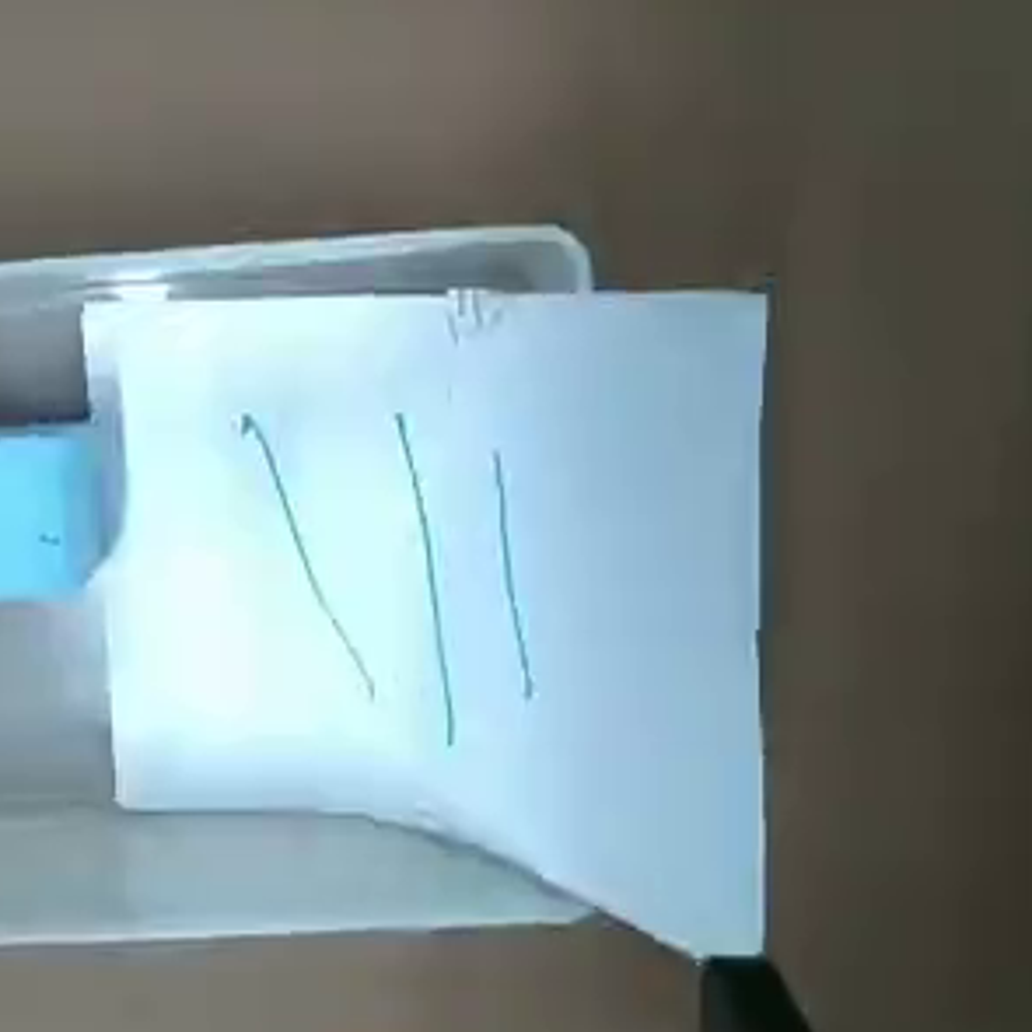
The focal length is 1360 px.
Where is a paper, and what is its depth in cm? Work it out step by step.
Position in the image: (432, 571)
Endpoints: (426, 299), (426, 827)
Apparent size = 827 - 299 = 528 px
Actual size: about 21.0 cm
Distance from the camera = focal length * actual size / apparent size = 1360 * 21.0 / 528 = 54.1 cm
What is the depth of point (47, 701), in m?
0.571
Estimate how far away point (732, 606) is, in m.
0.382
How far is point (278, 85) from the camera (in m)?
0.521
